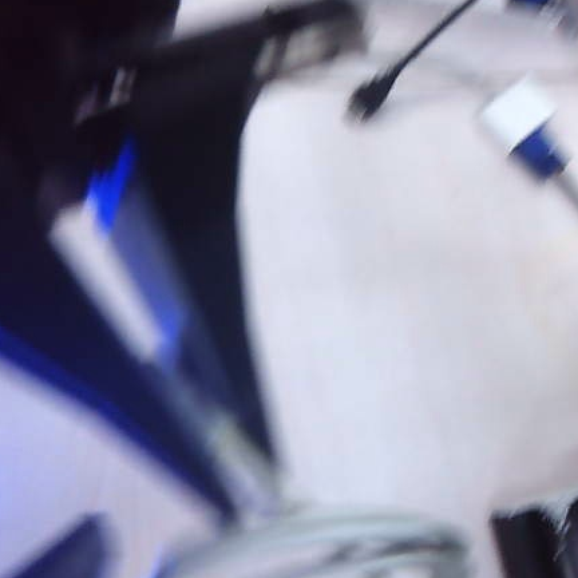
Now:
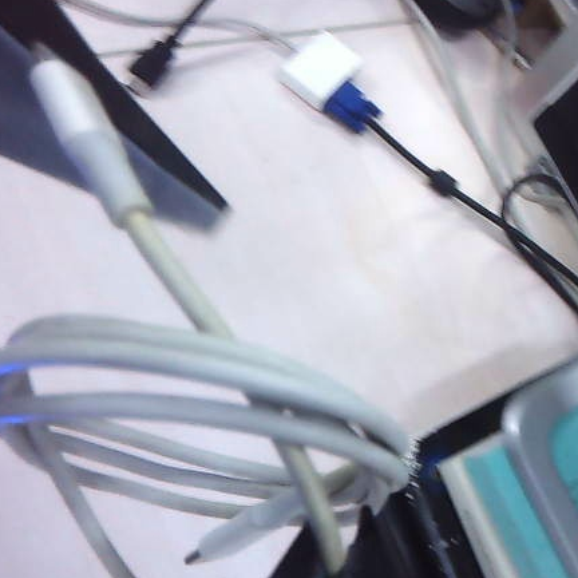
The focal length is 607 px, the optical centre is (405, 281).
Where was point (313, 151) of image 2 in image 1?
[497, 194]
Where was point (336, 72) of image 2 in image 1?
[529, 121]
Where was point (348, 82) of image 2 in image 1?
[539, 130]
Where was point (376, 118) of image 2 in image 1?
[561, 169]
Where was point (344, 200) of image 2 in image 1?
[520, 244]
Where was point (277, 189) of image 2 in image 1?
[459, 225]
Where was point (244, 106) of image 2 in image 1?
[439, 144]
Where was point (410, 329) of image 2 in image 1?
[567, 382]
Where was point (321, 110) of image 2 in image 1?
[510, 155]
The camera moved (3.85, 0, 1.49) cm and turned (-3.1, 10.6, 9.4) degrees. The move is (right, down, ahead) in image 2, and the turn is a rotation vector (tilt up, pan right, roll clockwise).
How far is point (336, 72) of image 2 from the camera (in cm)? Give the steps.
Match in image 1: (529, 121)
Lens distortion: small
Corrected for the turn = (529, 121) rotated by (3.1, -10.6, -9.4) degrees = (386, 79)
Shift in x = 386 − 336 = 50 px
Pixels from centre = 386 − 405 = -19 px
Depth = (focal length × move right − pixels from centre × move ahead) / shift = (607 × 3.85 − (-19) × 1.49) / 50 = (2336.95 − (-28.31)) / 50 = 2365.26 / 50 = 47.3 cm
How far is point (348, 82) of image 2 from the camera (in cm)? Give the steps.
Match in image 1: (539, 130)
Lens distortion: small
Corrected for the turn = (539, 130) rotated by (3.1, -10.6, -9.4) degrees = (397, 87)
Shift in x = 397 − 348 = 49 px
Pixels from centre = 397 − 405 = -8 px
Depth = (focal length × move right − pixels from centre × move ahead) / shift = (607 × 3.85 − (-8) × 1.49) / 49 = (2336.95 − (-11.92)) / 49 = 2348.87 / 49 = 47.9 cm
